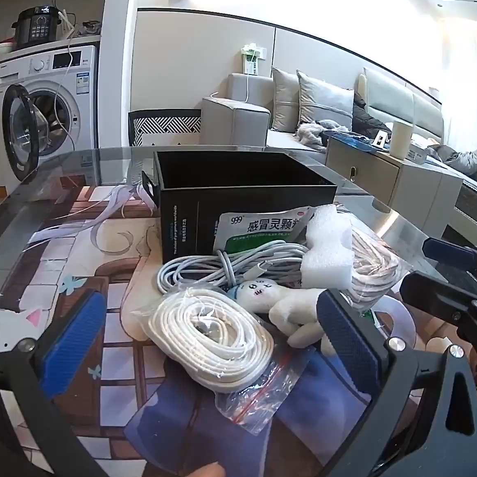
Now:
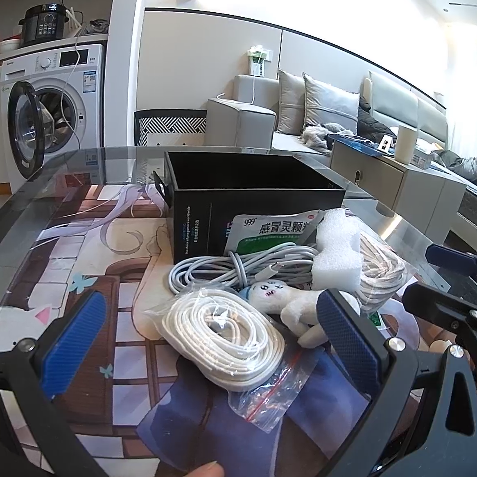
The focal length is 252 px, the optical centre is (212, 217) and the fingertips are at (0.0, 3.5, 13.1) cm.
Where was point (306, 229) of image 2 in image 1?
[296, 226]
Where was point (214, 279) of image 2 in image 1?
[201, 279]
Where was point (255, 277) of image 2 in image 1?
[244, 276]
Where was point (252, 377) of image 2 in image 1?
[240, 378]
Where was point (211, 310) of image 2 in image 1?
[197, 310]
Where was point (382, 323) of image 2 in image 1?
[376, 321]
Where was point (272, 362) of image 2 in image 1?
[260, 362]
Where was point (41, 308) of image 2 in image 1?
[32, 310]
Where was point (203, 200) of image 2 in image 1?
[190, 198]
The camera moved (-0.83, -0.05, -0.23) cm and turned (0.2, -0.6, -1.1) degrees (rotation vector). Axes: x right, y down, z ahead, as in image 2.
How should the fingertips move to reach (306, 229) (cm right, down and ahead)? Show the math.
Same point in image 1: (296, 226)
Lens distortion: small
With the camera's turn undone = (296, 226) rotated by (-0.2, 0.6, 1.1) degrees = (299, 229)
Shift in x = 299 - 306 = -7 px, too small to triangulate
Estimated depth ≈ 21.2 cm
Right of the camera ≈ 8.3 cm
Down from the camera ≈ 1.0 cm
Offset = (right, down, depth) - fingertips = (8.3, 1.0, 21.2) - (0.0, 3.5, 13.1) = (8.3, -2.5, 8.1) cm
Is that point where the fingertips would close? no
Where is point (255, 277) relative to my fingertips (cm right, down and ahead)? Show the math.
Same point in image 1: (244, 276)
Lens distortion: small
With the camera's turn undone = (244, 276) rotated by (-0.2, 0.6, 1.1) degrees = (246, 278)
Shift in x = 246 - 255 = -9 px, too small to triangulate
Estimated depth ≈ 19.1 cm
Right of the camera ≈ 3.4 cm
Down from the camera ≈ 4.7 cm
Offset = (right, down, depth) - fingertips = (3.4, 4.7, 19.1) - (0.0, 3.5, 13.1) = (3.4, 1.2, 6.0) cm
Is that point where the fingertips would close? no
